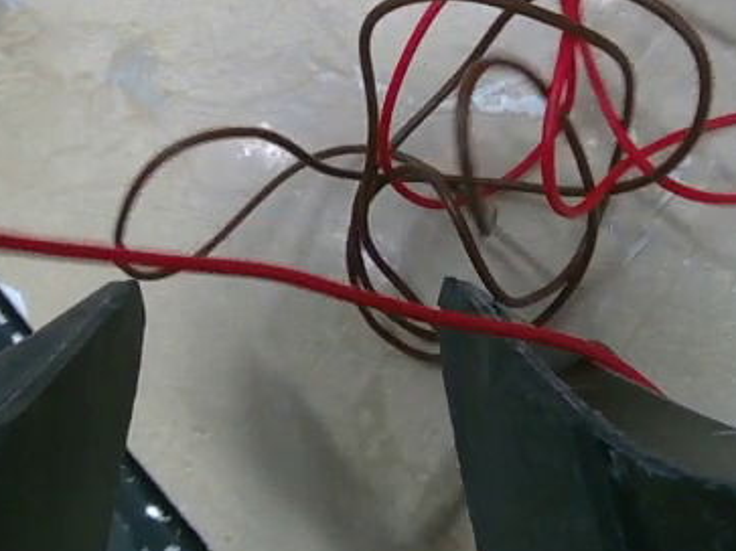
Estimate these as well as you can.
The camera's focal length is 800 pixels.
(1) Seen from the camera, which is farther off, the surface at (451, 254) or the surface at (530, 345)?
Solution: the surface at (451, 254)
(2) Seen from the camera, which is farther off, the surface at (578, 416) or the surface at (167, 130)?
Solution: the surface at (167, 130)
(3) Seen from the camera, which is farther off, the surface at (586, 383) or the surface at (264, 37)?
Solution: the surface at (264, 37)
(4) 9.2 centimeters — is the surface at (730, 260) closer than that to the camera? (yes/no)
Solution: no
(5) How far are the surface at (578, 416) and the surface at (264, 37) from each other in cm?
Solution: 12.3 centimeters
(6) The surface at (730, 260) is how far from the surface at (451, 254) in cm?
Solution: 5.0 centimeters
(7) The surface at (530, 345) and the surface at (167, 130): distance in cm?
Solution: 11.3 centimeters
